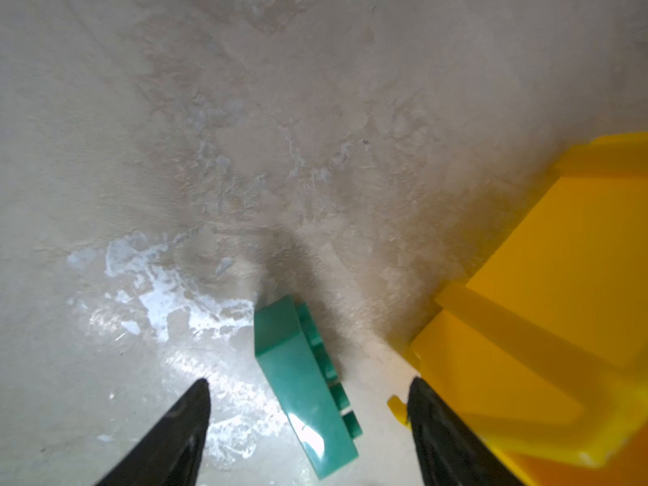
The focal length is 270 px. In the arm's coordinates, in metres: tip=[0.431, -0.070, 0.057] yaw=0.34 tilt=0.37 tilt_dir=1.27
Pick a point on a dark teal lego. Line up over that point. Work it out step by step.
Dark teal lego: at (290, 351)
Where the gripper would land: (301, 374)
Offset right in the picture ~ -0.005 m
Offset up in the picture ~ 0.009 m
Picture right, in the arm's axes = (cos(yaw), sin(yaw)) = (cos(0.34), sin(0.34)) = (0.943, 0.333)
Picture up, in the arm's axes = (-sin(yaw), cos(yaw)) = (-0.333, 0.943)
Move = offset right * picture right + offset up * picture up = -0.005 * (0.943, 0.333) + 0.009 * (-0.333, 0.943) = (-0.008, 0.007) m
Goal = tip + move = (0.431, -0.070) + (-0.008, 0.007) = (0.423, -0.063) m
Length of the move = sqrt((-0.008)**2 + 0.007**2) = 0.011 m
Lined up before the move (within 0.02 m)? 0.011 < 0.02, so yes
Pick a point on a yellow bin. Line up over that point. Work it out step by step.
Yellow bin: at (557, 348)
Where the gripper would land: (301, 374)
Offset right in the picture ~ 0.078 m
Offset up in the picture ~ 0.017 m
Picture right, in the arm's axes = (cos(yaw), sin(yaw)) = (cos(0.34), sin(0.34)) = (0.943, 0.333)
Picture up, in the arm's axes = (-sin(yaw), cos(yaw)) = (-0.333, 0.943)
Move = offset right * picture right + offset up * picture up = 0.078 * (0.943, 0.333) + 0.017 * (-0.333, 0.943) = (0.068, 0.042) m
Goal = tip + move = (0.431, -0.070) + (0.068, 0.042) = (0.499, -0.028) m
Length of the move = sqrt(0.068**2 + 0.042**2) = 0.080 m
Lined up before the move (within 0.02 m)? 0.080 >= 0.02, so no
